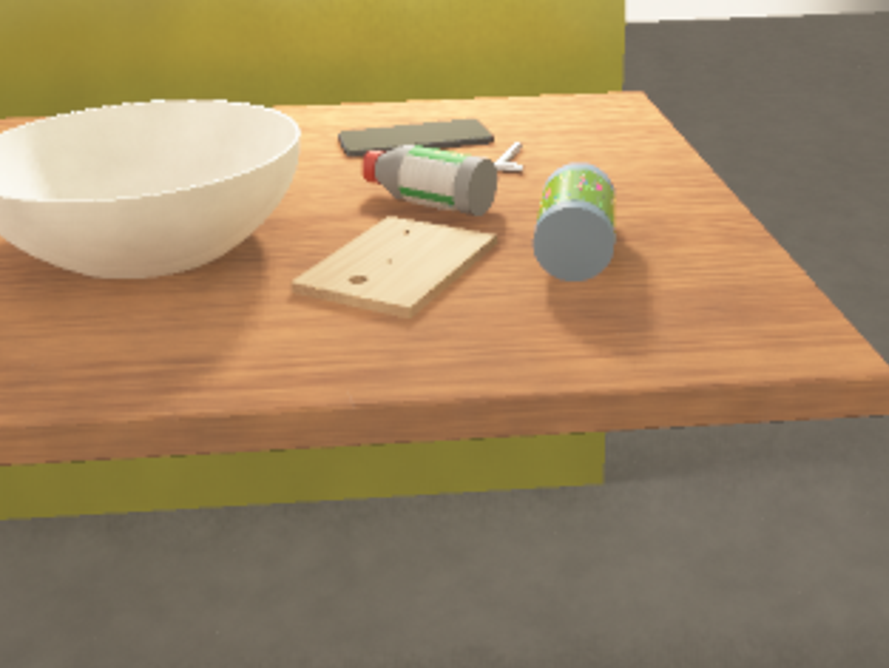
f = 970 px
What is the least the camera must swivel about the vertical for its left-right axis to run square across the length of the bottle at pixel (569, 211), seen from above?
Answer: 10 deg.
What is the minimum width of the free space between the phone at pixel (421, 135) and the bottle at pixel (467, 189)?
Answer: 9.4 cm.
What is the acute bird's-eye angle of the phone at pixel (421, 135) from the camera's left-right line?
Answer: 14 deg.
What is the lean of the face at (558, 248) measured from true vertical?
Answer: 0 deg.
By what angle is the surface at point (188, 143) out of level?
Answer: 61 deg.
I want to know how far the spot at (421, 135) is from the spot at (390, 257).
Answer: 32.0 cm.
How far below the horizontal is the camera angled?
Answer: 29 deg.
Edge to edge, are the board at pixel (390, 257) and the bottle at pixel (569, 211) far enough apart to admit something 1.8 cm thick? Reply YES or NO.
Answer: YES.
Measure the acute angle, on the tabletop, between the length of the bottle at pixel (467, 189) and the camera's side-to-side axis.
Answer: 33 deg.
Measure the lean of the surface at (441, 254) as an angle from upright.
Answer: 89 deg.
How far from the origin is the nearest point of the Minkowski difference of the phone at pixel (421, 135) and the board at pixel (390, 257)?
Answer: 19.0 cm.
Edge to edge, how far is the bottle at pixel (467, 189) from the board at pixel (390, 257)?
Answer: 3.3 cm.
